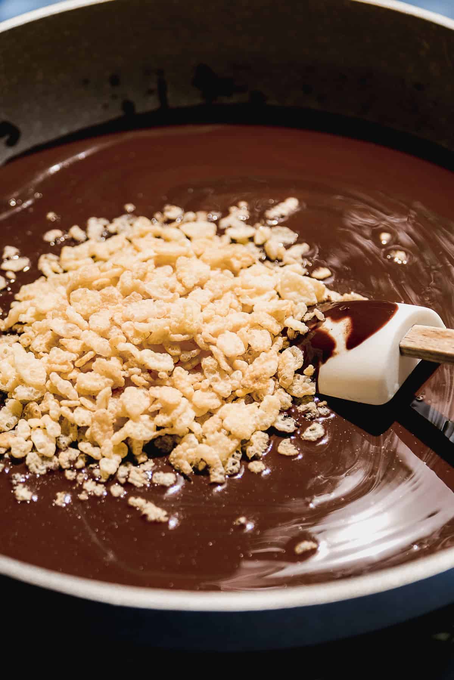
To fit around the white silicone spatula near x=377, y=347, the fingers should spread 5.6 cm.
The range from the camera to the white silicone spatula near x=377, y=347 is 50.4 cm.
